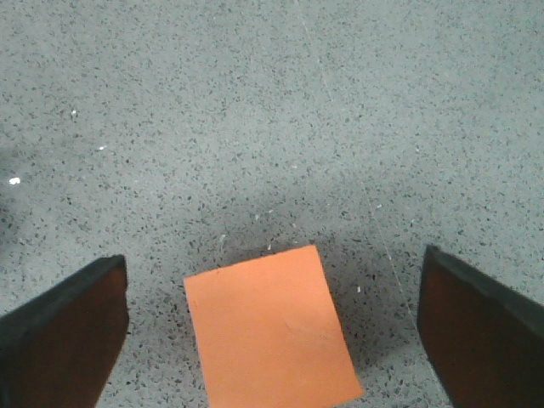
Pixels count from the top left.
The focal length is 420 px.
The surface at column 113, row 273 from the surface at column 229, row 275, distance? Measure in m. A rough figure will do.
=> Close to 0.09 metres.
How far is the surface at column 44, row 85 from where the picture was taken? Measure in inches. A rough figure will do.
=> 11 inches, roughly.
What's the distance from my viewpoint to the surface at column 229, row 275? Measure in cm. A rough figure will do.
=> Estimated at 18 centimetres.
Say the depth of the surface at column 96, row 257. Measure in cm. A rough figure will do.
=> Its depth is about 23 centimetres.
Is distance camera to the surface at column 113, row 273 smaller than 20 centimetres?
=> yes
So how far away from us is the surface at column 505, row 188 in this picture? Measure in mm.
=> About 274 millimetres from the camera.
